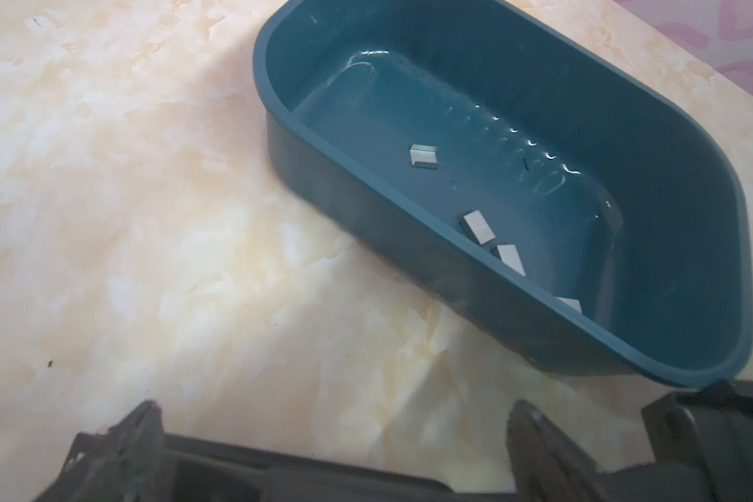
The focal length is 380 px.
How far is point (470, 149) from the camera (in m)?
0.256
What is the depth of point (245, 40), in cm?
26.5
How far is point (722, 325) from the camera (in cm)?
16.1
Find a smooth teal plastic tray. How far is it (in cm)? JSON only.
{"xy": [398, 58], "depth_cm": 27.7}
